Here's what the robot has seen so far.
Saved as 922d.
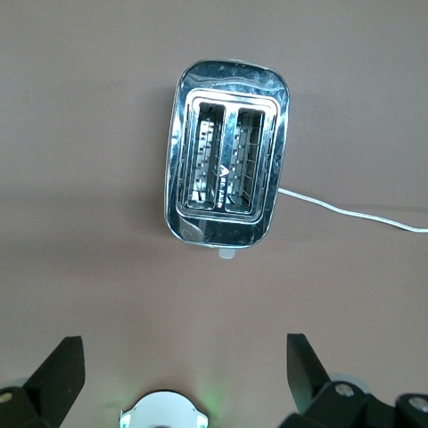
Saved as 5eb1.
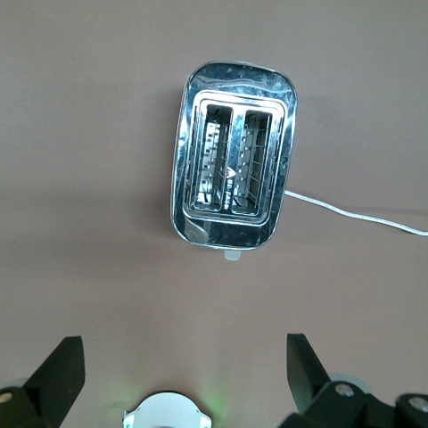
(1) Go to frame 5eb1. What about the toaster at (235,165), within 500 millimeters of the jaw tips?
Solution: yes
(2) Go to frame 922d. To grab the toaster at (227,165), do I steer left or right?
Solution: right
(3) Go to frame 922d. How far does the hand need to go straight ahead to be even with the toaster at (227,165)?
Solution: 309 millimeters
